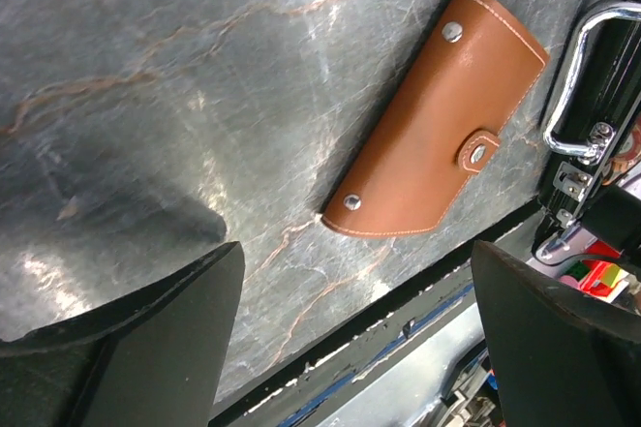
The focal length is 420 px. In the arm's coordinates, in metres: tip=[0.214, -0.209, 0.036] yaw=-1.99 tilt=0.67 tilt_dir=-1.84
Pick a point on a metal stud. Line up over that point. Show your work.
Metal stud: pixel (453, 30)
Spot straight below the gripper: (307, 198)
Offset right in the picture ≈ 0.056 m
Offset up in the picture ≈ 0.058 m
Picture right, in the arm's axes = (cos(yaw), sin(yaw)) = (cos(-1.99), sin(-1.99)) = (-0.407, -0.913)
Picture up, in the arm's axes = (-sin(yaw), cos(yaw)) = (0.913, -0.407)
Move = offset right × picture right + offset up × picture up = 0.056 × (-0.407, -0.913) + 0.058 × (0.913, -0.407) = (0.030, -0.075) m
Target = tip + move = (0.214, -0.209) + (0.030, -0.075) = (0.244, -0.284) m
Distance to move = √(0.030² + (-0.075)²) = 0.081 m
Lined up already (within 0.02 m)? 0.081 ≥ 0.02, so no
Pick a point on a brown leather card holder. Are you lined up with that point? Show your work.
Brown leather card holder: pixel (433, 141)
Spot straight below the gripper: (307, 198)
Offset right in the picture ≈ 0.052 m
Offset up in the picture ≈ 0.013 m
Picture right, in the arm's axes = (cos(yaw), sin(yaw)) = (cos(-1.99), sin(-1.99)) = (-0.407, -0.913)
Picture up, in the arm's axes = (-sin(yaw), cos(yaw)) = (0.913, -0.407)
Move = offset right × picture right + offset up × picture up = 0.052 × (-0.407, -0.913) + 0.013 × (0.913, -0.407) = (-0.009, -0.053) m
Target = tip + move = (0.214, -0.209) + (-0.009, -0.053) = (0.205, -0.262) m
Distance to move = √((-0.009)² + (-0.053)²) = 0.054 m
Lined up (within 0.02 m)? 0.054 ≥ 0.02, so no
